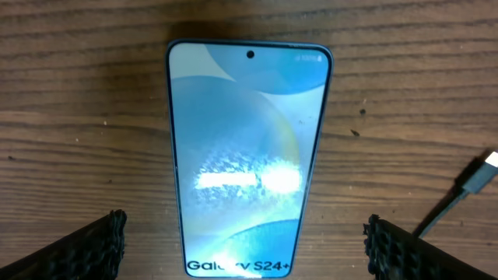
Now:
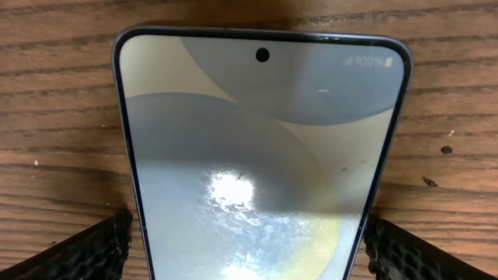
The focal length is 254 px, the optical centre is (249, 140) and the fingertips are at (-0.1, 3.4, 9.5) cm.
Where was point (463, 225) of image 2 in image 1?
[379, 163]
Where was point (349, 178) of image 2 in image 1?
[303, 128]
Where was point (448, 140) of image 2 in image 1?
[363, 105]
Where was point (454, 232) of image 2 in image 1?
[373, 168]
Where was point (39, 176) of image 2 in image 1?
[106, 132]
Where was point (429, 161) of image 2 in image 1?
[354, 119]
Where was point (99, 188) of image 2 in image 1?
[147, 140]
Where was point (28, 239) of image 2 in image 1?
[93, 179]
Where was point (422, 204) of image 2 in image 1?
[352, 148]
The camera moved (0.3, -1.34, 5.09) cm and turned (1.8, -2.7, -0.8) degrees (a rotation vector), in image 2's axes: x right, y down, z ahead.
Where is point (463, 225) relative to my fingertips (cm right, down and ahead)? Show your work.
In image 1: (379, 163)
Lens distortion: small
Without the rotation = (379, 163) rotated by (-1.8, 2.7, 0.8) degrees = (395, 174)
Disparity in x = 395 − 463 = -68 px
Pixels from centre = 395 − 249 = 146 px
Depth = (focal length × move right − pixels from centre × move ahead) / disparity = (254 × 0.3 − 146 × 5.09) / (-68) = (76.2 − 743.14) / (-68) = -666.94 / (-68) = 9.8 cm
Right of the camera ≈ 8.4 cm
Down from the camera ≈ 3.4 cm
Offset = (right, down, depth) − fingertips = (8.4, 3.4, 9.8) − (-0.1, 3.4, 9.5) = (8.5, 0.0, 0.3) cm
Between the fingers? no
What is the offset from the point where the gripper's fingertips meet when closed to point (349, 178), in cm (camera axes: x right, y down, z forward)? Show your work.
In image 1: (303, 128)
Lens distortion: small
Without the rotation = (303, 128) rotated by (-1.8, 2.7, 0.8) degrees = (316, 137)
Disparity in y = 137 − 178 = -41 px
Pixels from centre = 137 − 140 = -3 px
Depth = (focal length × move down − pixels from centre × move ahead) / disparity = (254 × (-1.34) − (-3) × 5.09) / (-41) = (-340.36 − (-15.27)) / (-41) = -325.09 / (-41) = 7.9 cm
Right of the camera = (x − centre x) × depth / focal length = (349 − 249) × 7.9 / 254 = 3.1 cm
Down from the camera = (y − centre y) × depth / focal length = (178 − 140) × 7.9 / 254 = 1.2 cm
Offset = (right, down, depth) − fingertips = (3.1, 1.2, 7.9) − (-0.1, 3.4, 9.5) = (3.2, -2.2, -1.6) cm
Between the fingers? no
